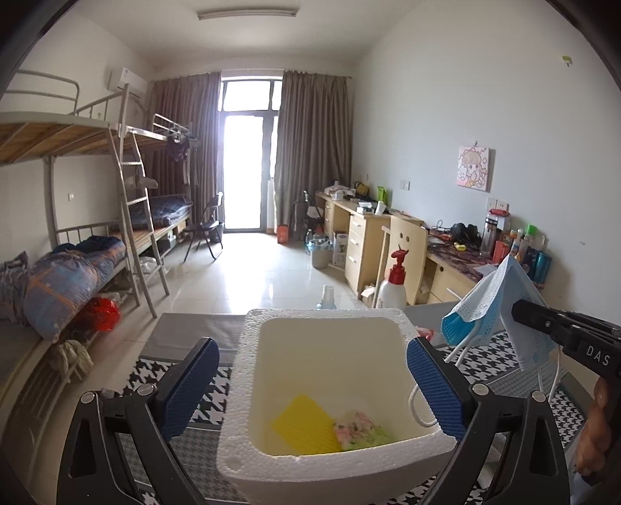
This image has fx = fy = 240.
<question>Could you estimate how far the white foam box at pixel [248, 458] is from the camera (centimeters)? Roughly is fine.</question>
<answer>About 10cm.</answer>
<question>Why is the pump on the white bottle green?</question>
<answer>The pump on the white bottle is red, not green.</answer>
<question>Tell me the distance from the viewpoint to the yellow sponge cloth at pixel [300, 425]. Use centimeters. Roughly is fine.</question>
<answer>About 23cm.</answer>
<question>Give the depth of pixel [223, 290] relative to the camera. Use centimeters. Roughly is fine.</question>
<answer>208cm.</answer>
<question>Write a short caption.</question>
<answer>A gripper holds a blue face mask near an open foam box in a bright dorm room.</answer>
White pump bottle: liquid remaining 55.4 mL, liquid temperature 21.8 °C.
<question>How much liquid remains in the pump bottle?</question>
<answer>55.4 mL</answer>
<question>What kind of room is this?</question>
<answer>A dorm room with bunk beds</answer>
